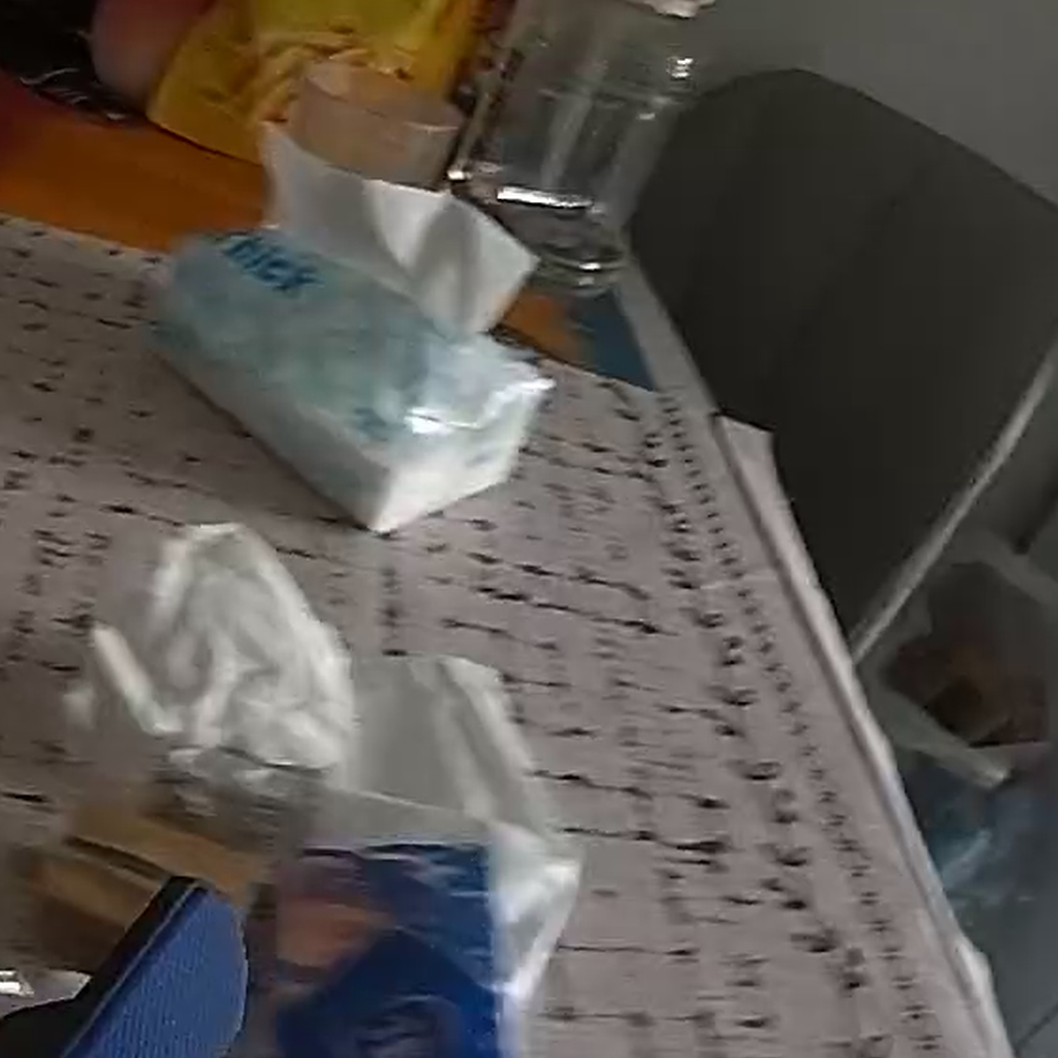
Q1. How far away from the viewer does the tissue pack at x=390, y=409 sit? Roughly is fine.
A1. 41 centimeters.

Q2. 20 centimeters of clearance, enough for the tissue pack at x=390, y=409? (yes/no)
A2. Yes.

